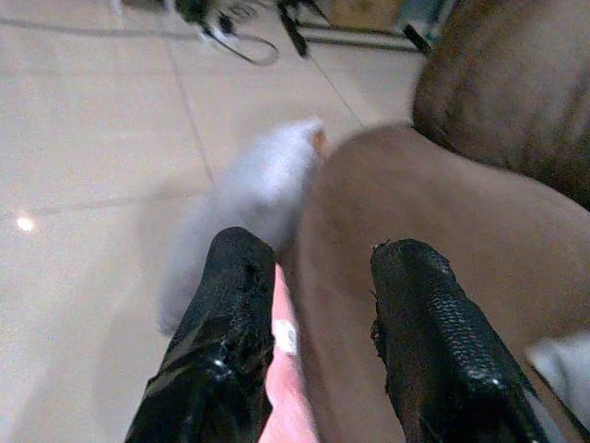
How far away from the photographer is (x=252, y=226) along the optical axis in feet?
1.549

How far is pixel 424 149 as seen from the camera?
0.546 meters

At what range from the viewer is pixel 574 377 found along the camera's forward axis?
0.991 ft

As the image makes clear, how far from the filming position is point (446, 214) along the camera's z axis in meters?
0.441

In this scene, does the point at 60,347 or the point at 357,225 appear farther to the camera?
the point at 60,347

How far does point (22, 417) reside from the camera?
0.570 meters

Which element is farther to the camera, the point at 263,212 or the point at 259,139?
the point at 259,139

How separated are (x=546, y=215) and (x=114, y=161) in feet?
2.993

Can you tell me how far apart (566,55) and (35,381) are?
910mm

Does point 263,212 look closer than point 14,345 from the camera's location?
Yes

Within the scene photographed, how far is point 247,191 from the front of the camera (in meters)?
0.463

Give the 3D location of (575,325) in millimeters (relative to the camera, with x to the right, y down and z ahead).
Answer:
(281, 106, 378)

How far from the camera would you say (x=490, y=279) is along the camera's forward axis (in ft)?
1.276

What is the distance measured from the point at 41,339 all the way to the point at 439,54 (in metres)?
0.786

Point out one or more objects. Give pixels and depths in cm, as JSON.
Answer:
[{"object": "grey floor pillow", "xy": [249, 202], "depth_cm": 45.6}, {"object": "pink pillow", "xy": [286, 406], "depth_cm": 33.5}]

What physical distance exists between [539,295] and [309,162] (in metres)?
0.328

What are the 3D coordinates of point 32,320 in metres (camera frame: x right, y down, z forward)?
(-0.471, 0.179, 0.660)

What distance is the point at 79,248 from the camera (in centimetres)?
76.8
